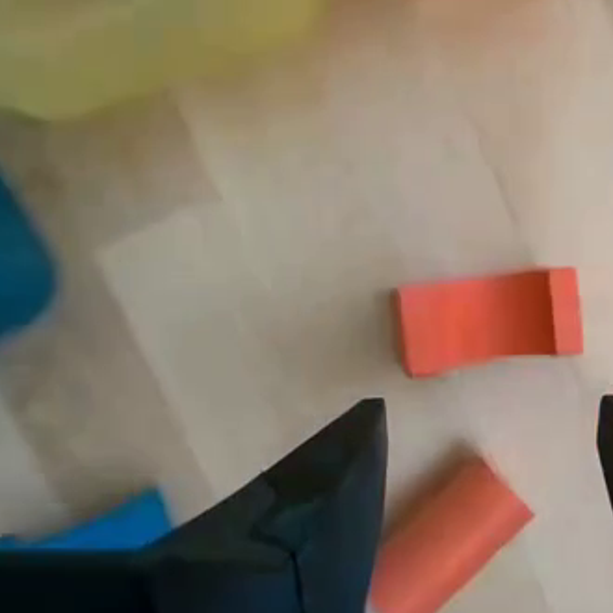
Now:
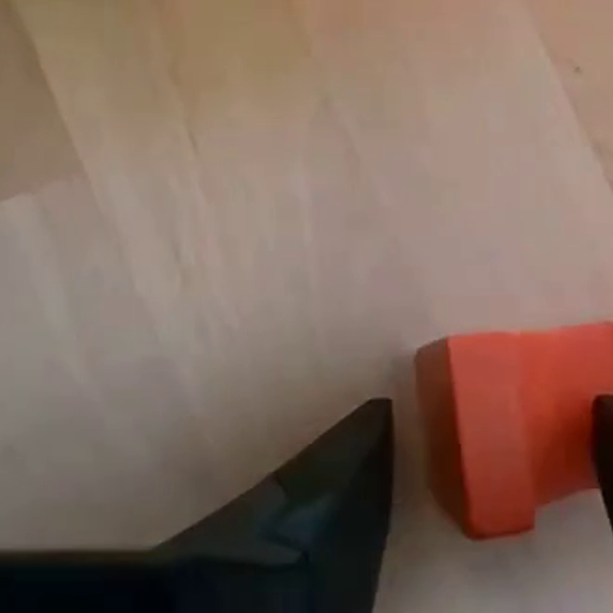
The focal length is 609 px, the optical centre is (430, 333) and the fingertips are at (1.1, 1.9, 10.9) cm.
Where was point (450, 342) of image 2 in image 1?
[400, 291]
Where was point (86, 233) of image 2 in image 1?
[222, 229]
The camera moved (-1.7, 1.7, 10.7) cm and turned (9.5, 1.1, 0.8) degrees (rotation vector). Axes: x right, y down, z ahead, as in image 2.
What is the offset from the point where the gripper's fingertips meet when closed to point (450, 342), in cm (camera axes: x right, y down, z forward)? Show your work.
Same point in image 1: (400, 291)
Lens distortion: small
Without the rotation = (400, 291) rotated by (-9.5, -1.1, -0.8) degrees = (388, 393)
Parallax in x = 388 - 450 = -62 px
Pixels from centre = 388 - 430 = -42 px
Depth = (focal length * move right - pixels from centre * move ahead) / parallax = (609 * (-1.7) - (-42) * 10.7) / (-62) = (-1035.3 - (-449.4)) / (-62) = -585.9 / (-62) = 9.4 cm
Right of the camera = (x - centre x) * depth / focal length = (450 - 430) * 9.4 / 609 = 0.3 cm
Down from the camera = (y - centre y) * depth / focal length = (342 - 333) * 9.4 / 609 = 0.1 cm
Offset = (right, down, depth) - fingertips = (0.3, 0.1, 9.4) - (1.1, 1.9, 10.9) = (-0.8, -1.8, -1.5) cm
Between the fingers? no
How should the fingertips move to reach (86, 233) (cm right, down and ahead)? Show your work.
Same point in image 1: (222, 229)
Lens distortion: small
Without the rotation = (222, 229) rotated by (-9.5, -1.1, -0.8) degrees = (211, 334)
Parallax in x = 211 - 86 = 125 px
Pixels from centre = 211 - 430 = -219 px
Depth = (focal length * move right - pixels from centre * move ahead) / parallax = (609 * (-1.7) - (-219) * 10.7) / 125 = (-1035.3 - (-2343.3)) / 125 = 1308 / 125 = 10.5 cm
Right of the camera = (x - centre x) * depth / focal length = (86 - 430) * 10.5 / 609 = -5.9 cm
Down from the camera = (y - centre y) * depth / focal length = (233 - 333) * 10.5 / 609 = -1.7 cm
Offset = (right, down, depth) - fingertips = (-5.9, -1.7, 10.5) - (1.1, 1.9, 10.9) = (-7.0, -3.6, -0.4) cm
Between the fingers? no
